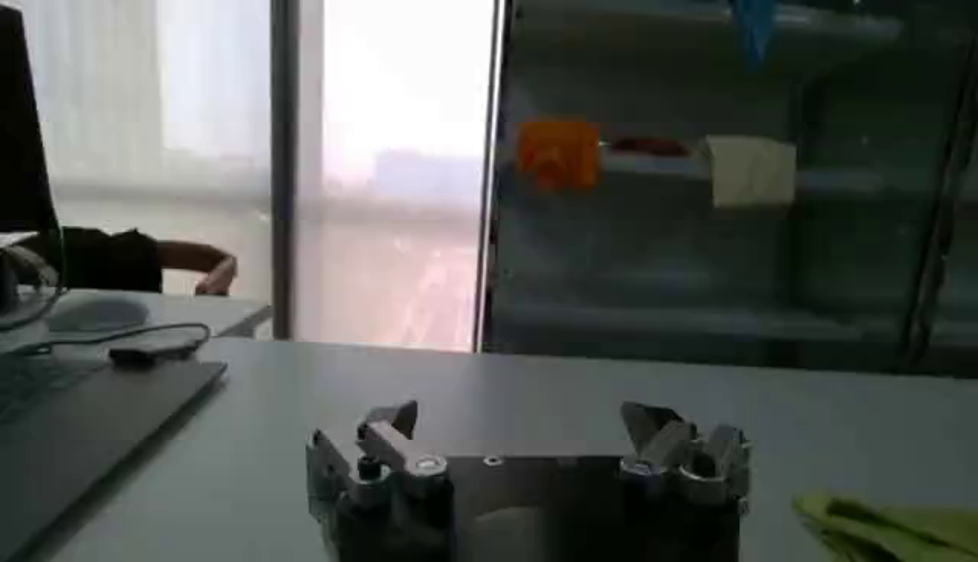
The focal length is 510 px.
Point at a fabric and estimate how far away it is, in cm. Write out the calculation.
Position in the image: (752, 161)
Edge pixels: (712, 171), (795, 171)
Size in pixels = 795 − 712 = 83 px
Real size ≈ 19.5 cm
Distance = focal length × real size / size in pixels = 510 × 19.5 / 83 = 119.8 cm
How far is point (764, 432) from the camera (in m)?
0.459
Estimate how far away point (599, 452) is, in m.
0.404
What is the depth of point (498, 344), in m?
1.554
